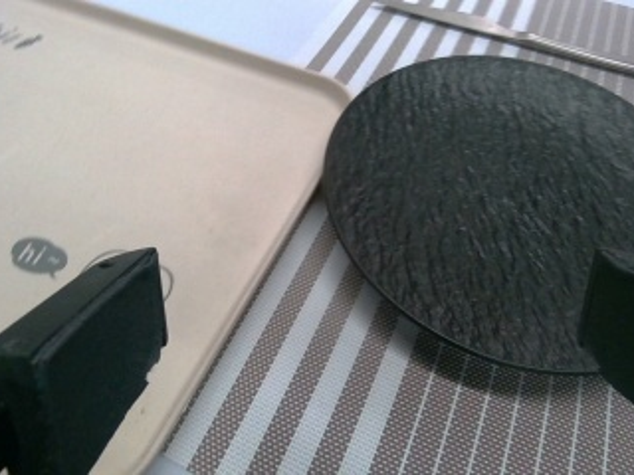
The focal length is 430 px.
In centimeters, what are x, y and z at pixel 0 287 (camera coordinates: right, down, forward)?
(-15.6, 2.5, 21.7)

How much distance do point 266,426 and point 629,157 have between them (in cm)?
24.9

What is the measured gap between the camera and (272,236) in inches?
9.19

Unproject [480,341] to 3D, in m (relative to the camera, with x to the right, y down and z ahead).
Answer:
(0.071, 0.045, 0.183)

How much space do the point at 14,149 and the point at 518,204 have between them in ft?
0.98

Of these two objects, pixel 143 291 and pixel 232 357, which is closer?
pixel 143 291

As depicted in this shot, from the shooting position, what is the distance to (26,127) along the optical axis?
275mm

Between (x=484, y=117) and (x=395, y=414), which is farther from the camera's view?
(x=484, y=117)

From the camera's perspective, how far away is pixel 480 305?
19.7 cm

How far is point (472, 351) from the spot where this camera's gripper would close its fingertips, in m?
0.10

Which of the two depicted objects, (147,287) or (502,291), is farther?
(502,291)

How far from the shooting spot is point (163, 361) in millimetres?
198

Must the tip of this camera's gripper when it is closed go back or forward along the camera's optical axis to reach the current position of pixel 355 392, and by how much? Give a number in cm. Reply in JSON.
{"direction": "forward", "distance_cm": 8.2}

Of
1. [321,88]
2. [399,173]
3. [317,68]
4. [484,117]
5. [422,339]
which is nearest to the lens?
[422,339]

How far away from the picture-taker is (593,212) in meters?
0.23

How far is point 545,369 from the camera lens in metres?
0.18

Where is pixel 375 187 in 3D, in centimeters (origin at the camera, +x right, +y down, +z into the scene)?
(3.2, -2.7, 23.2)

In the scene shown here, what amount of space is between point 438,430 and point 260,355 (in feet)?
0.28

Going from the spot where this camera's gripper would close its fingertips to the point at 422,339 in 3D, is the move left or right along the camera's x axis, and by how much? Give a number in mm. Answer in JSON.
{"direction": "right", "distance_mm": 39}

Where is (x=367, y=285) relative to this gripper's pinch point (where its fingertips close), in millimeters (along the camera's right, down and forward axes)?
(14, 19, 109)

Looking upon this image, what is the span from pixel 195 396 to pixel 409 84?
0.22 m

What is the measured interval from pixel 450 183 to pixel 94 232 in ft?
0.65

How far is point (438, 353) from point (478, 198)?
0.09 m

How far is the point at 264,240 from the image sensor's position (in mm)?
232

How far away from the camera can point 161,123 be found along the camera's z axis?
0.912 feet

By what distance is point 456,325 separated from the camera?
0.616ft

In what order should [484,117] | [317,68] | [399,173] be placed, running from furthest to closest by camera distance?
[317,68]
[484,117]
[399,173]
